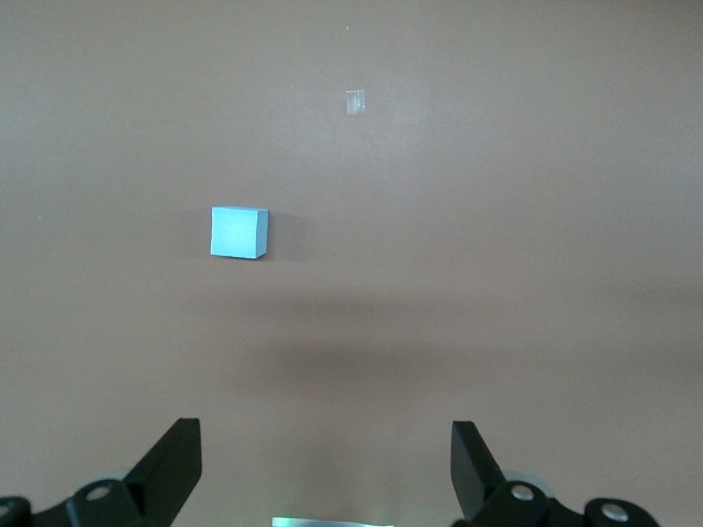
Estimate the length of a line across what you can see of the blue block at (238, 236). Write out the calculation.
Actual size ≈ 6.2 cm
Endpoints: (238, 257), (240, 207)
Size in pixels = √((240 - 238)² + (257 - 207)²) = 50 px
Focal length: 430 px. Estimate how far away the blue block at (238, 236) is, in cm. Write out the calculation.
Depth = focal length · actual size / size in pixels = 430 · 6.2 / 50 = 53.3 cm
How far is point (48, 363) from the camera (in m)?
0.638
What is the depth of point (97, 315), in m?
0.623
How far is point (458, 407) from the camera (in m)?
0.635
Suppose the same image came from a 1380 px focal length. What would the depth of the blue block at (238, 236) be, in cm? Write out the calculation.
Depth = focal length · actual size / size in pixels = 1380 · 6.2 / 50 = 171.1 cm
